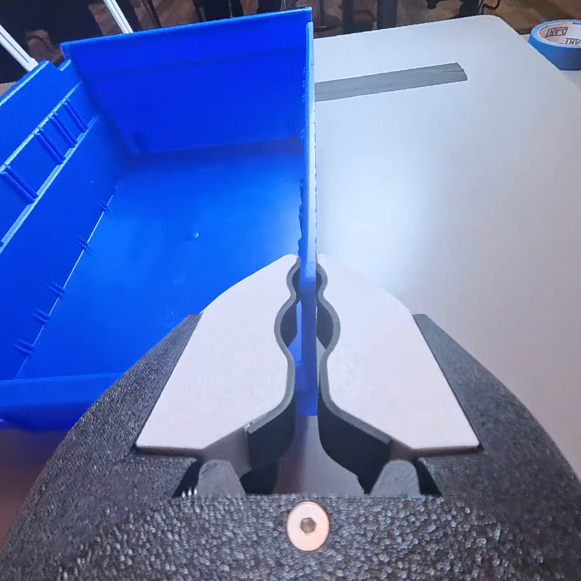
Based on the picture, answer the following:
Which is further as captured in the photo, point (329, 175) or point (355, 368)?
point (329, 175)

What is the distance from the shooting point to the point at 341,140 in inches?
13.23

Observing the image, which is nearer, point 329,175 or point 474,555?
point 474,555

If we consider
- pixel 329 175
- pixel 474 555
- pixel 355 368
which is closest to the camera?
pixel 474 555

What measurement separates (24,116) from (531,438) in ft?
1.095

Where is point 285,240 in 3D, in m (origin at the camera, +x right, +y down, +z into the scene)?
(-0.003, -0.038, 0.263)

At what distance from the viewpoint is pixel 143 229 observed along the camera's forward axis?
0.969 feet

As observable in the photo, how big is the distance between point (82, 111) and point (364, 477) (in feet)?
1.166

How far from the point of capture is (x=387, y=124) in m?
0.342

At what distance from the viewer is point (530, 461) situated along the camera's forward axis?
0.060 metres

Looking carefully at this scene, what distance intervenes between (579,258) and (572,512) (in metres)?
0.226

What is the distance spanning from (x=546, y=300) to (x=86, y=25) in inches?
88.88

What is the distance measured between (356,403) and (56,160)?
303 millimetres

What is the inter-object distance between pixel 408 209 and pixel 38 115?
0.283 metres

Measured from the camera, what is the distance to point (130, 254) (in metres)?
0.279

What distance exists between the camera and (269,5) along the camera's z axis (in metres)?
1.778

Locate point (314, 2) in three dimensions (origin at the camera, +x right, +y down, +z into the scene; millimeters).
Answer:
(157, -1770, 2100)

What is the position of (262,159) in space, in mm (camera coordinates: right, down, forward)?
(-25, -125, 331)

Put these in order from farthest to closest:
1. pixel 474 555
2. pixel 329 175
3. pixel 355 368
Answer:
pixel 329 175 → pixel 355 368 → pixel 474 555

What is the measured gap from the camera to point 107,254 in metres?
0.283

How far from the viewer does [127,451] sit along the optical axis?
2.59 inches

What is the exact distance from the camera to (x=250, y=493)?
170 mm
